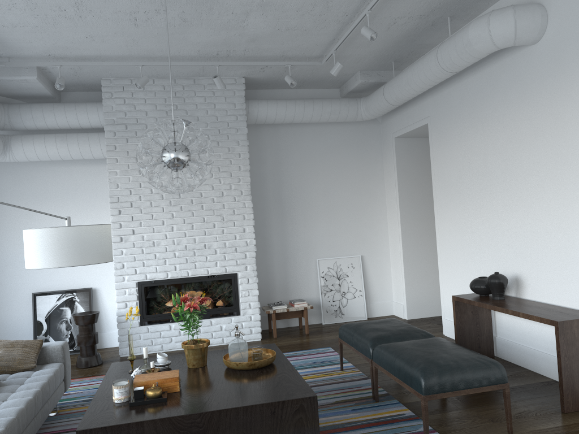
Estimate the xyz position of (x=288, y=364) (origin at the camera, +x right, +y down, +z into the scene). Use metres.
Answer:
(-0.01, 1.05, 3.55)

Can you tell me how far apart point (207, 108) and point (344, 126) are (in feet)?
6.56

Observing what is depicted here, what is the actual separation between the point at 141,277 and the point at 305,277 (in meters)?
2.19

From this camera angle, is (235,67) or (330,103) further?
(330,103)

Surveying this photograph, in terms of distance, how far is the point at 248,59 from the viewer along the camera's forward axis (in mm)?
5506

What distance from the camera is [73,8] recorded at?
3.99m

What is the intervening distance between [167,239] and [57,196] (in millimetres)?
1549

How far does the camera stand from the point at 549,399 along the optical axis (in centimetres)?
362

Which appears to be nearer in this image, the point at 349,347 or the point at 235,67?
the point at 349,347

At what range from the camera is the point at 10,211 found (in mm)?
6086

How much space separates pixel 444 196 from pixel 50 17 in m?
4.19

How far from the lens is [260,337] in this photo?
6.09 m

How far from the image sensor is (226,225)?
603 centimetres

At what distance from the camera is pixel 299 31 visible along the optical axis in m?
4.80

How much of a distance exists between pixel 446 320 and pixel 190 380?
3335 mm

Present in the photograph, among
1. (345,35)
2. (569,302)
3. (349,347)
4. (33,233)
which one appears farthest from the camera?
(345,35)

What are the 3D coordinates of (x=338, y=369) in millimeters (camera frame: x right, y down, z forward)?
(456, 1419, 4670)

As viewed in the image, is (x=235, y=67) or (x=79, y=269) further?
(x=79, y=269)

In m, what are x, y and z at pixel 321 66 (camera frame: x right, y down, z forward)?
(0.38, -1.78, 5.95)

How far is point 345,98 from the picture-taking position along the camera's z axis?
259 inches

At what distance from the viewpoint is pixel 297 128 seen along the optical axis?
686 centimetres

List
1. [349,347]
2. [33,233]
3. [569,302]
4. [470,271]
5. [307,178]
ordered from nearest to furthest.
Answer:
1. [33,233]
2. [569,302]
3. [349,347]
4. [470,271]
5. [307,178]

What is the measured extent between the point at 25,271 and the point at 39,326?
695 millimetres
